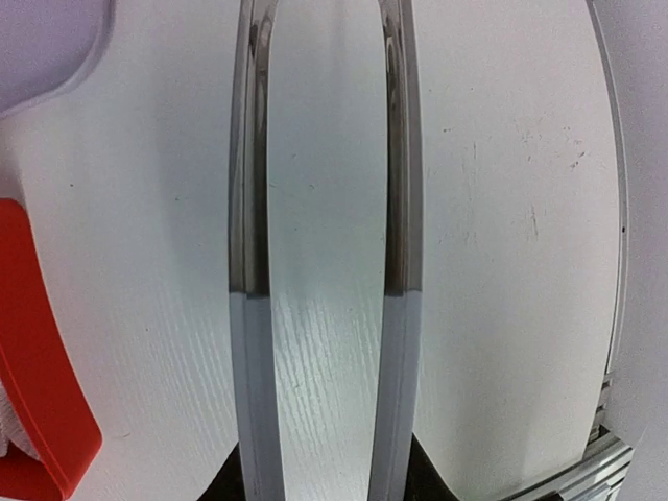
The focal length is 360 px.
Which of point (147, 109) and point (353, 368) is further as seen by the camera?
point (353, 368)

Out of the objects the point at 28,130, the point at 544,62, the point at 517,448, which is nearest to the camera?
the point at 28,130

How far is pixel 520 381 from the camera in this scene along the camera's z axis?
21.9 cm

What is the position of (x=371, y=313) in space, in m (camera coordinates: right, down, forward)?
(0.025, 0.035, 0.195)

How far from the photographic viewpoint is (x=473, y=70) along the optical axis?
179 millimetres

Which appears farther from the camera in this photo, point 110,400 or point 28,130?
point 110,400

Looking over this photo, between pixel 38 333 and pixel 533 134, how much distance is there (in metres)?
0.318

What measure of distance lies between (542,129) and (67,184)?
285 mm

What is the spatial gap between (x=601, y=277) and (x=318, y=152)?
22.4 centimetres

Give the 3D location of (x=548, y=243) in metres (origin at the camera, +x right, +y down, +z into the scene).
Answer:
(0.144, -0.005, 0.203)

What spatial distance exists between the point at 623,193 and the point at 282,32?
0.264 metres

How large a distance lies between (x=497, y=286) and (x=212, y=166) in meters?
0.177

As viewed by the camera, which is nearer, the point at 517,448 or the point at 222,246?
the point at 222,246

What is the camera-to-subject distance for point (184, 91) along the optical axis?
164 millimetres

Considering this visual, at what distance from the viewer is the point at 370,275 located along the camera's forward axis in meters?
0.191

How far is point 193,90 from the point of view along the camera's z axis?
0.539ft

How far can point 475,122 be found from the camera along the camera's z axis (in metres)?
0.184

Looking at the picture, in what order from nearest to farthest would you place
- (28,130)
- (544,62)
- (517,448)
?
(28,130), (544,62), (517,448)

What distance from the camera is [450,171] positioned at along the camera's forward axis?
187 mm

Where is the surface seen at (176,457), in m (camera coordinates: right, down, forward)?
(-0.100, 0.138, 0.198)

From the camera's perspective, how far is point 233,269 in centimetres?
17.9

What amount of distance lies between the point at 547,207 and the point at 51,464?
1.091 ft

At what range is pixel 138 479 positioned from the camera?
19.8cm
